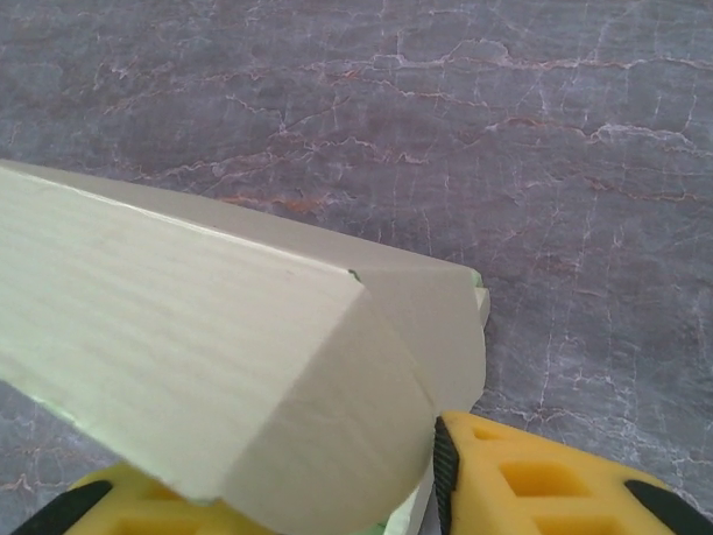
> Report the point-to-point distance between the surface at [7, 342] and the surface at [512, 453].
8.3 cm.
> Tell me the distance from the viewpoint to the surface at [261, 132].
28.1 cm.
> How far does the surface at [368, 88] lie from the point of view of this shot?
26.5 cm.
